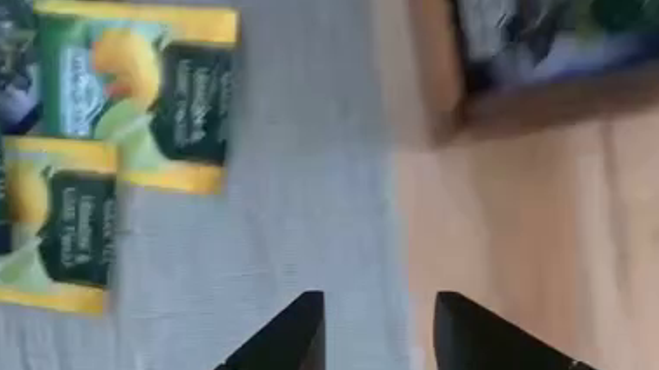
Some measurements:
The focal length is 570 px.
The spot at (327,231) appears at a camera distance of 201 millimetres.
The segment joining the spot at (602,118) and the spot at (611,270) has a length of 51 millimetres.
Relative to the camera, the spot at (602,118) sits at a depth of 190 millimetres.
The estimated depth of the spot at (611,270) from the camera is 188 millimetres.
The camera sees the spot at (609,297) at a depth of 188 millimetres.
